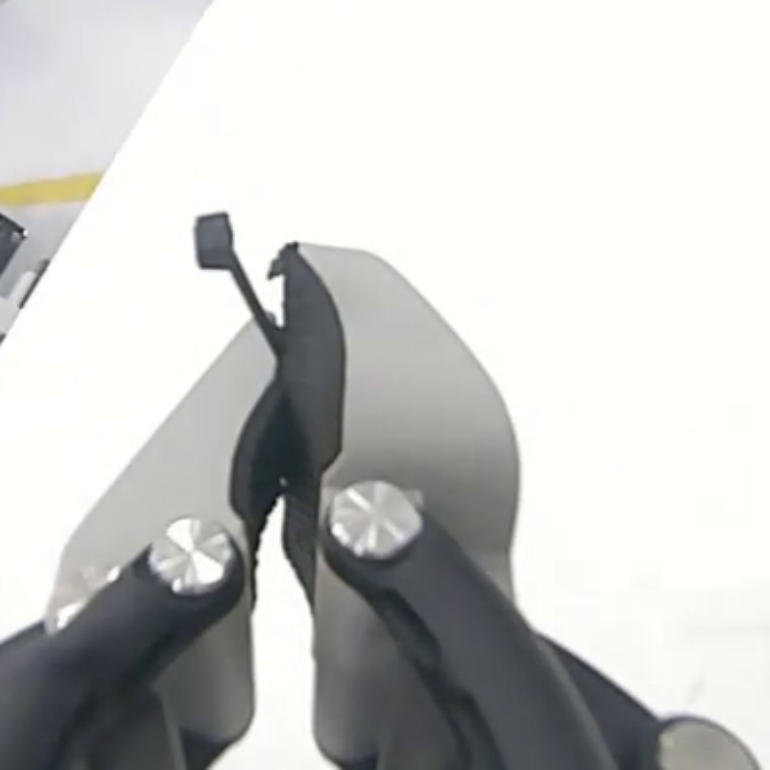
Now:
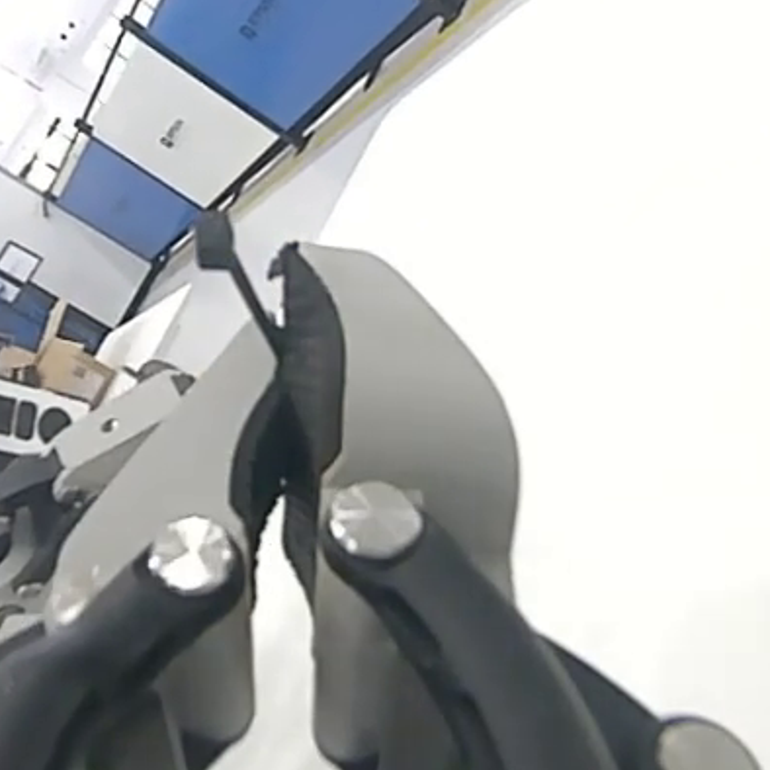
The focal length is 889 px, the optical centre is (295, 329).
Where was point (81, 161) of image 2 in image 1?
out of view
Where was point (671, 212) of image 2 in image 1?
[533, 286]
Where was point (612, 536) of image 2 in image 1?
hidden
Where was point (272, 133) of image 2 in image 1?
out of view
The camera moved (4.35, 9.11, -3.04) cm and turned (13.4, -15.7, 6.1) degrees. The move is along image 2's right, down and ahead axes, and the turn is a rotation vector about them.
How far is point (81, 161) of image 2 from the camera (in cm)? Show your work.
Same point in image 1: out of view, so can't triangulate
Estimated depth ≈ 499.8 cm
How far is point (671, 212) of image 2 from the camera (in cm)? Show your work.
Same point in image 1: (533, 286)
Lens distortion: small
Corrected for the turn = (533, 286) rotated by (-13.4, 15.7, -6.1) degrees = (834, 461)
Parallax in y = 461 - 212 = 249 px
Pixels from centre = 461 - 329 = 132 px
Depth = (focal length * move down - pixels from centre * move ahead) / parallax = (889 * 9.11 - 132 * (-3.04)) / 249 = (8098.79 - (-401.28)) / 249 = 8500.07 / 249 = 34.1 cm
